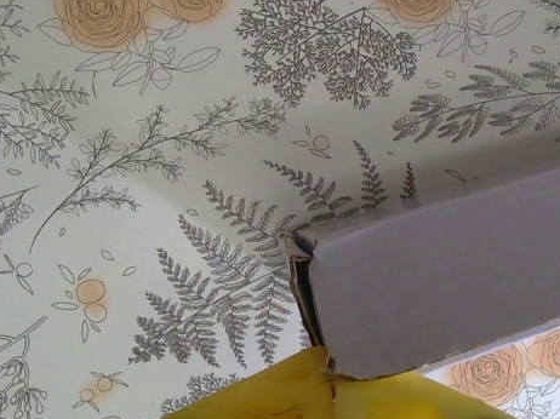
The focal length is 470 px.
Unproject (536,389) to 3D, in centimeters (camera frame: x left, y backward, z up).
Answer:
(-13.1, -23.0, -9.2)

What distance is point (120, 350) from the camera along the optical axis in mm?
226

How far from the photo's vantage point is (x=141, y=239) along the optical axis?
0.734ft

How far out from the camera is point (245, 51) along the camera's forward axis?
0.724 ft

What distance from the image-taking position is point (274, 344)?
227mm

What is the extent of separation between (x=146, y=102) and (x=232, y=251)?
7.9cm

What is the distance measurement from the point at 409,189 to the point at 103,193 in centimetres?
14.2

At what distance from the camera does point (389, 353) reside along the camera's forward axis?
0.263 feet

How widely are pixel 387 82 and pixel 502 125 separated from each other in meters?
0.062

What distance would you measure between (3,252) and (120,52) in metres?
0.104

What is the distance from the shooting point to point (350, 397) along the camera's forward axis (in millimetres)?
71

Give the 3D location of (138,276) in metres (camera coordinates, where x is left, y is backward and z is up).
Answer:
(0.064, -0.225, -0.031)

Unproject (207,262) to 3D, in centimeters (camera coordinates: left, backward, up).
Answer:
(3.3, -22.5, -2.4)

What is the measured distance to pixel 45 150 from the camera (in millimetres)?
222

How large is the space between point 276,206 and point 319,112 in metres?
0.049

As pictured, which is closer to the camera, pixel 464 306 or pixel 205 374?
pixel 464 306

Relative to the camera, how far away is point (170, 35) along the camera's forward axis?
220 millimetres

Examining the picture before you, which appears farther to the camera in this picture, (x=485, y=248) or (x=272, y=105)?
(x=272, y=105)

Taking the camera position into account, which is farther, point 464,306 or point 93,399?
point 93,399

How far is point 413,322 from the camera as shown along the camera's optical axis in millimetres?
82

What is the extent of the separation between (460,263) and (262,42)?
0.165 m
